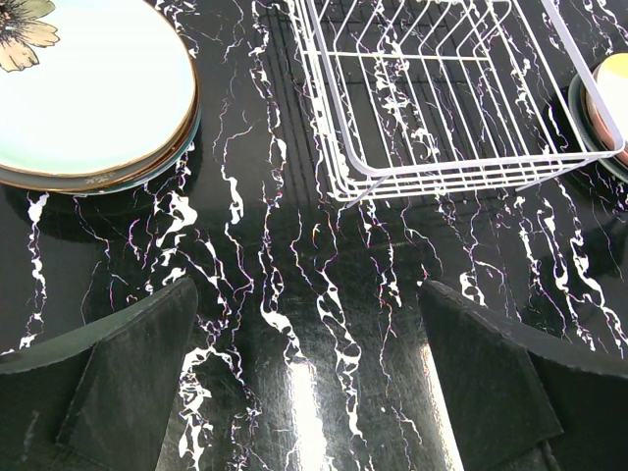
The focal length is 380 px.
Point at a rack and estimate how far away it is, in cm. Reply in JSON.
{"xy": [430, 92], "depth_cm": 51.0}
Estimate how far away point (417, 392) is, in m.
0.368
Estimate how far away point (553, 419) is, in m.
0.068
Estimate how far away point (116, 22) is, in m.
0.345
